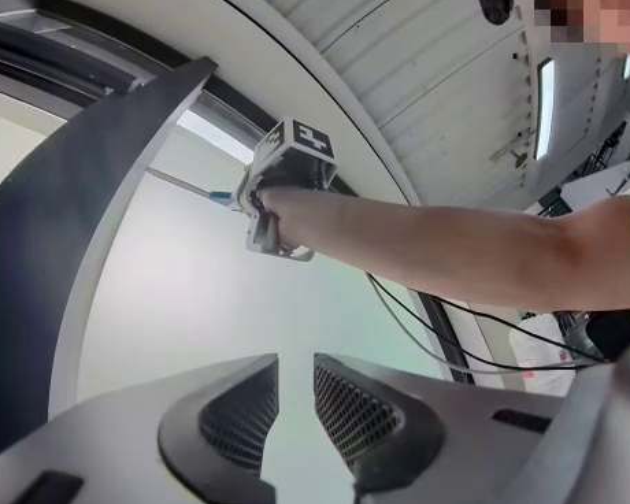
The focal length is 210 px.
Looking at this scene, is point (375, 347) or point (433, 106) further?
point (433, 106)

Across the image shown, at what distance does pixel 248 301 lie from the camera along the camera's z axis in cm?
33.1

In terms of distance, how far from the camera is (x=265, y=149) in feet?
0.750

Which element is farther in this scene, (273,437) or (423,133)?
(423,133)

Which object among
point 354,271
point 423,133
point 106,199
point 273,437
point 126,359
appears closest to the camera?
point 106,199

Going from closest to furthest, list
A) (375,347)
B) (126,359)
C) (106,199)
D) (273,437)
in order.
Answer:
(106,199) < (126,359) < (273,437) < (375,347)

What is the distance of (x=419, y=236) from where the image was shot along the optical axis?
16.2cm

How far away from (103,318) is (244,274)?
0.761 ft

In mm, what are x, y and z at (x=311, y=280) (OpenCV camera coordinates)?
(-8, 72, 527)

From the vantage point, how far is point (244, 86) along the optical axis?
2.714 ft

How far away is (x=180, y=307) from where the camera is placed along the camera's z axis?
23.4 centimetres

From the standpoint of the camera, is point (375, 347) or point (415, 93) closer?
point (375, 347)

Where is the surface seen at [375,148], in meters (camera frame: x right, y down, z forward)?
(0.458, -0.760, 1.429)

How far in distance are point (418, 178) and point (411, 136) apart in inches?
21.37

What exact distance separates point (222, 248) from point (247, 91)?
956 mm

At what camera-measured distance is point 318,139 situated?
228 millimetres

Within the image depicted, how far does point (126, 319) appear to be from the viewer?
0.172 meters

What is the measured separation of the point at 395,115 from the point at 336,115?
0.693 m

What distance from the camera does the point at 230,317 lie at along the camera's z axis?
288 millimetres

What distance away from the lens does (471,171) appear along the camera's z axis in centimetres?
209.8

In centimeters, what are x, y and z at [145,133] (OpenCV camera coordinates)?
(-20.5, -15.0, 18.8)

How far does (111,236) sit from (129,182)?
0.075 meters

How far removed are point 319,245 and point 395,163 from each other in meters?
1.665
